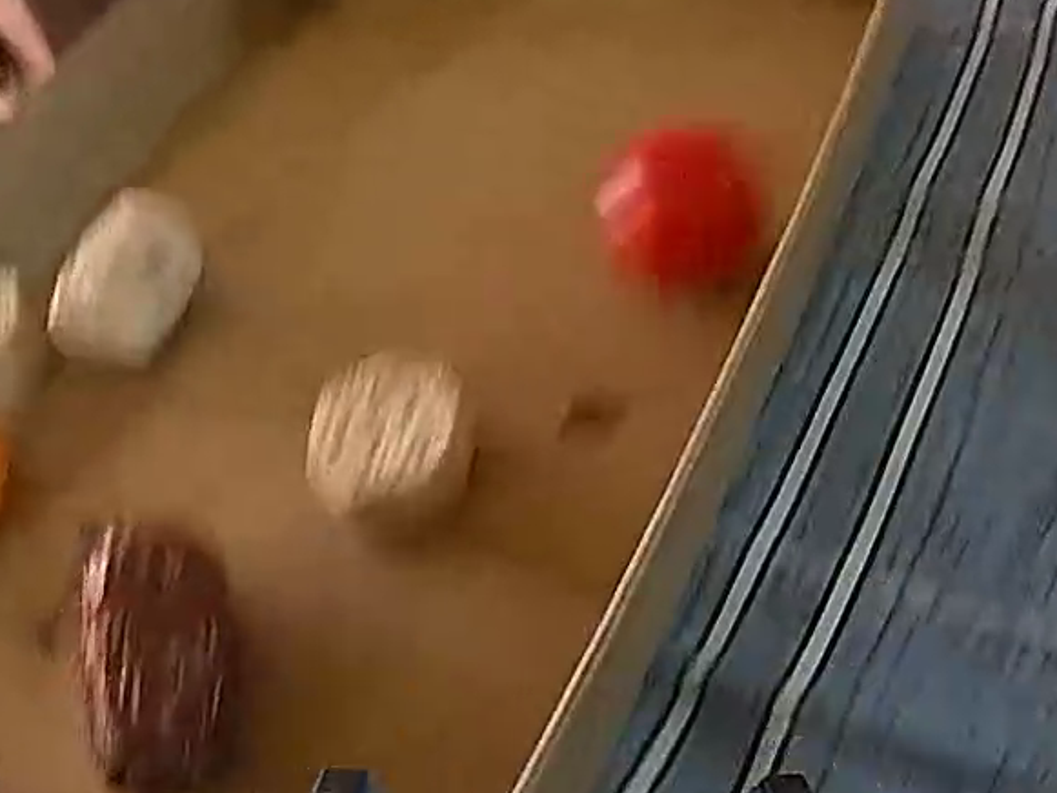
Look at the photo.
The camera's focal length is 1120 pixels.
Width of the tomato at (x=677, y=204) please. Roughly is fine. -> About 0.03 meters.
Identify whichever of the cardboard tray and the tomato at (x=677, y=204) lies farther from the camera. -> The cardboard tray.
